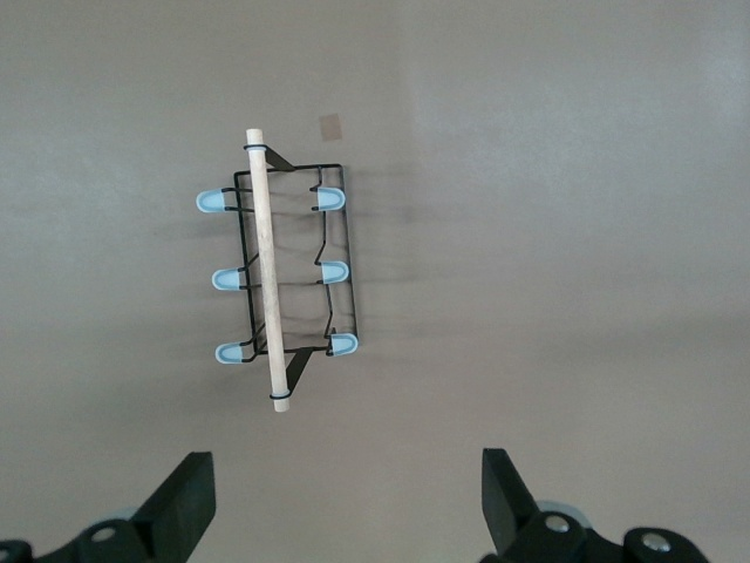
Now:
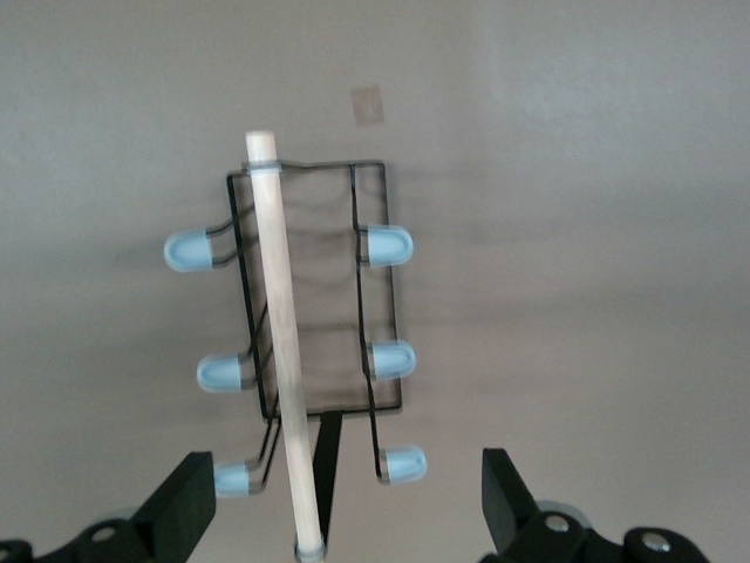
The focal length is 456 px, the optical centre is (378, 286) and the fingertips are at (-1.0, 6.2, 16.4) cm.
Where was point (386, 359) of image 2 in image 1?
[329, 271]
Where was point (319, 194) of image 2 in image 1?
[297, 187]
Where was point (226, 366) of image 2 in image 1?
[230, 275]
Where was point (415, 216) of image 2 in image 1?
[364, 202]
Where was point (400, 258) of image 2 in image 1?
[337, 205]
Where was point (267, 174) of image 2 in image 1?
[257, 150]
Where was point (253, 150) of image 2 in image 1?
[248, 138]
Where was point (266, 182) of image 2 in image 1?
[256, 155]
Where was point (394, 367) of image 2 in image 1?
[334, 277]
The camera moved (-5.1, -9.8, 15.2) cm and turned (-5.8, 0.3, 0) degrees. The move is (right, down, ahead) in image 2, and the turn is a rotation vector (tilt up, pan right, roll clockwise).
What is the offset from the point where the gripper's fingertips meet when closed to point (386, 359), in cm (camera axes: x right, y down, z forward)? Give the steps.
In image 1: (329, 271)
Lens distortion: small
Corrected for the turn = (329, 271) rotated by (5.8, -0.3, 0) degrees = (326, 224)
Shift in y = 224 − 359 = -135 px
Pixels from centre = 224 − 286 = -62 px
Depth = (focal length × move down − pixels from centre × move ahead) ÷ shift = (456 × (-9.8) − (-62) × 15.2) ÷ (-135) = (-4468.8 − (-942.4)) ÷ (-135) = -3526.4 ÷ (-135) = 26.1 cm
Right of the camera = (x − centre x) × depth ÷ focal length = (386 − 378) × 26.1 ÷ 456 = 0.5 cm
Down from the camera = (y − centre y) × depth ÷ focal length = (359 − 286) × 26.1 ÷ 456 = 4.2 cm
From the fingertips = (right, down, depth) − fingertips = (0.5, 4.2, 26.1) − (-1.0, 6.2, 16.4) = (1.5, -2.0, 9.7) cm
Is that point where the fingertips would close? no
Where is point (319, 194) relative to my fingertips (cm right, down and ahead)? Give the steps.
In image 1: (297, 187)
Lens distortion: small
Corrected for the turn = (297, 187) rotated by (5.8, -0.3, 0) degrees = (292, 137)
Shift in y = 137 − 194 = -57 px
Pixels from centre = 137 − 286 = -149 px
Depth = (focal length × move down − pixels from centre × move ahead) ÷ shift = (456 × (-9.8) − (-149) × 15.2) ÷ (-57) = (-4468.8 − (-2264.8)) ÷ (-57) = -2204 ÷ (-57) = 38.7 cm
Right of the camera = (x − centre x) × depth ÷ focal length = (319 − 378) × 38.7 ÷ 456 = -5.0 cm
Down from the camera = (y − centre y) × depth ÷ focal length = (194 − 286) × 38.7 ÷ 456 = -7.8 cm
From the fingertips = (right, down, depth) − fingertips = (-5.0, -7.8, 38.7) − (-1.0, 6.2, 16.4) = (-4.0, -14.0, 22.3) cm
Is that point where the fingertips would close? no
